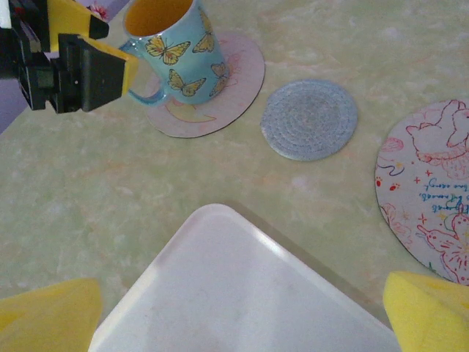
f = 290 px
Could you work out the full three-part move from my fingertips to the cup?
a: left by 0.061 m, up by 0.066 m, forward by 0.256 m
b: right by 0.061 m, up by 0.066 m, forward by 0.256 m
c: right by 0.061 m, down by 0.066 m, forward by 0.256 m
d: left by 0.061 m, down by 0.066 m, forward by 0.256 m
a: left by 0.061 m, up by 0.066 m, forward by 0.256 m
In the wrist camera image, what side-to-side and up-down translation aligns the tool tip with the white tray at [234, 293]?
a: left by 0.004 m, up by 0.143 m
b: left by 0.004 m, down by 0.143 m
b: left by 0.004 m, down by 0.143 m
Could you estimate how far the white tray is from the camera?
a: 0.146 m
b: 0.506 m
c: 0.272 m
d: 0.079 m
c: 0.272 m
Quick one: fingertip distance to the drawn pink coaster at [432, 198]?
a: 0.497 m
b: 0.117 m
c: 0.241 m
c: 0.241 m
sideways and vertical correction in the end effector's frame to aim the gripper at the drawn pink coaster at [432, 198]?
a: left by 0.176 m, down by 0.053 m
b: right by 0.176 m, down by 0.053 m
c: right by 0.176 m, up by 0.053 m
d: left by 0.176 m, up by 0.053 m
b: right by 0.176 m, down by 0.053 m
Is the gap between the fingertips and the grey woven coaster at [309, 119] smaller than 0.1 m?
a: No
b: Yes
a: No
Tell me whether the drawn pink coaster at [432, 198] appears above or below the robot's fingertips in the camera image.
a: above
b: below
a: above
